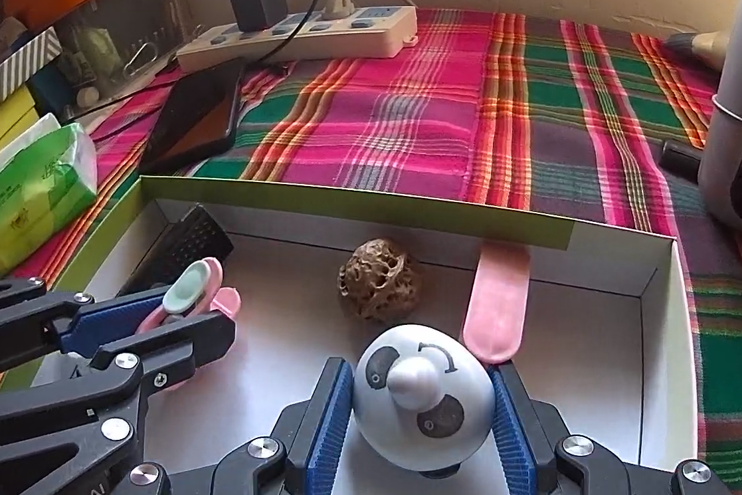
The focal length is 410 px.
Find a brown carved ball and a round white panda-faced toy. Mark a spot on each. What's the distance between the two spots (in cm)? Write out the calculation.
Brown carved ball: pixel (378, 278), depth ~ 13.2 cm
Round white panda-faced toy: pixel (423, 400), depth ~ 10.2 cm
Offset across the image ~ 3.4 cm
Depth offset = 13.2 - 10.2 = 3.0 cm
Total distance = sqrt(offset across the image**2 + depth offset**2) = sqrt(3.4**2 + 3.0**2) = 4.5 cm
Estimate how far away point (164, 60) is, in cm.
41.5
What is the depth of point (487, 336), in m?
0.117
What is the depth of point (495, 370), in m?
0.113
